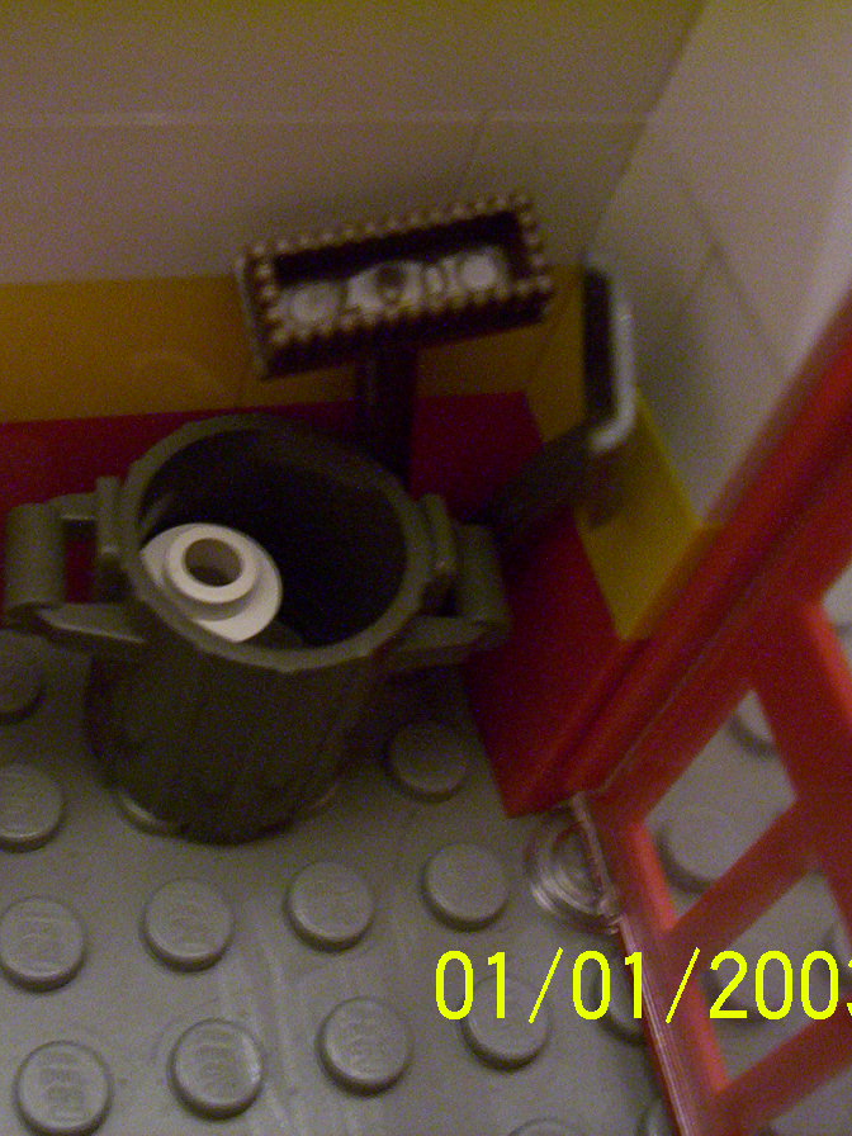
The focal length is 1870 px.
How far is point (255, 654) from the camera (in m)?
0.09
